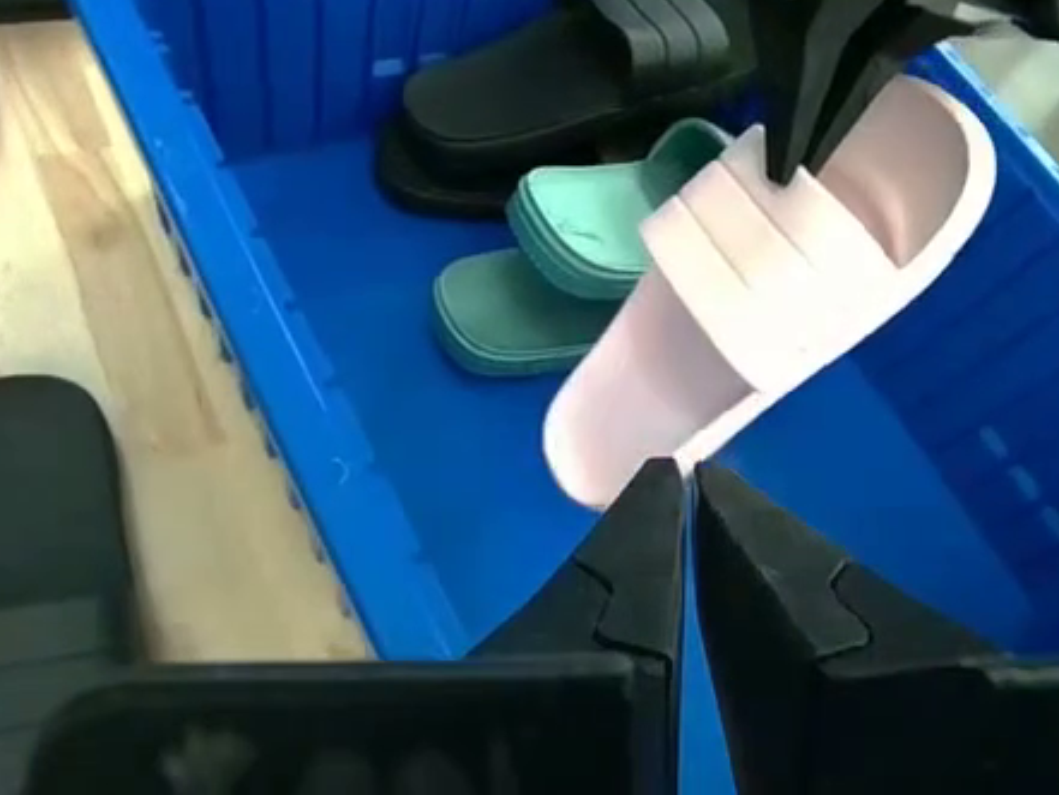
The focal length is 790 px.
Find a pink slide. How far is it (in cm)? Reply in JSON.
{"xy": [791, 265], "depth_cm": 29.0}
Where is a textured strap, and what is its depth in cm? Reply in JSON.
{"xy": [663, 25], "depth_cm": 48.4}
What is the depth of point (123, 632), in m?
0.315
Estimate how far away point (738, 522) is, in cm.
8.4
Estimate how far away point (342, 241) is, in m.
0.495
